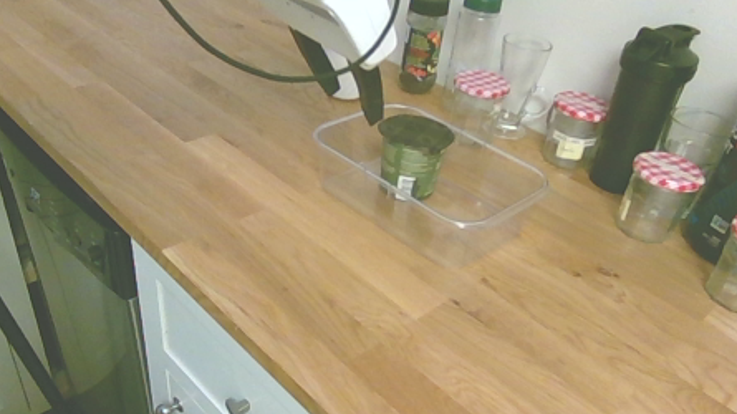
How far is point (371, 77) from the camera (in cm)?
62.7
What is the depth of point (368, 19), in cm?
54.1
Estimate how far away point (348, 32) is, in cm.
54.2
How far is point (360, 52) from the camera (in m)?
0.56
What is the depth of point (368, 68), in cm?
61.7
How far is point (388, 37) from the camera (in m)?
0.56
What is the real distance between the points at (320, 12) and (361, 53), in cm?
6.3
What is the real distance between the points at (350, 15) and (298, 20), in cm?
11.5
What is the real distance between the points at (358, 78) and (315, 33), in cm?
5.9
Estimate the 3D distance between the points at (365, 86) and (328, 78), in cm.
10.3
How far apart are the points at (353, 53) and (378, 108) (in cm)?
9.9
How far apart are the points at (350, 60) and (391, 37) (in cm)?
6.0
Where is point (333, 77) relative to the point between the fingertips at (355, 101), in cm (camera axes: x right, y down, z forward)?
-2.4, -3.2, 1.6
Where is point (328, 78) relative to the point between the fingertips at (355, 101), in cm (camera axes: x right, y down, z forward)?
-2.9, -2.9, 1.4
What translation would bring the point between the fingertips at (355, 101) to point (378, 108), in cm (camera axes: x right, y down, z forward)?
2.3, 1.7, -4.3
